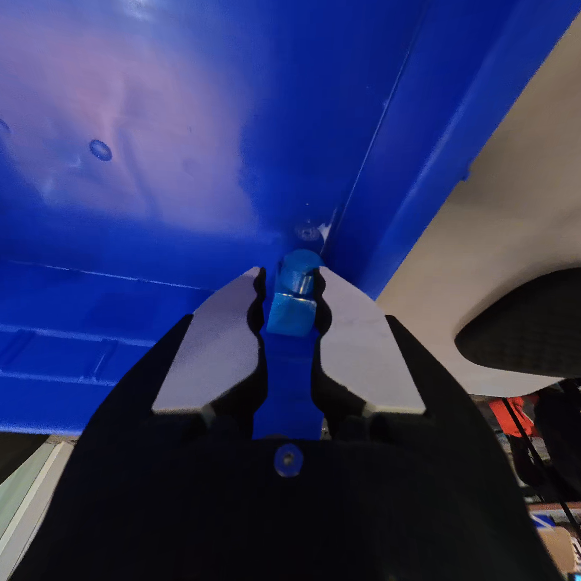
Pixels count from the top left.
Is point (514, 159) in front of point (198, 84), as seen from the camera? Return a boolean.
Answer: false
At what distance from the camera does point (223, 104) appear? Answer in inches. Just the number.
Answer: 4.2
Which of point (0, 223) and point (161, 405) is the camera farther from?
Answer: point (0, 223)
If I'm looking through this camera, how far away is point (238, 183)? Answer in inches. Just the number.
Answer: 5.2
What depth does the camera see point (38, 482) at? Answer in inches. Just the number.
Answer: 124.1
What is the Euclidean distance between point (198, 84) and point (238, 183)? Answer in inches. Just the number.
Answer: 1.7
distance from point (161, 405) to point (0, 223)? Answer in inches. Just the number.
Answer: 7.4
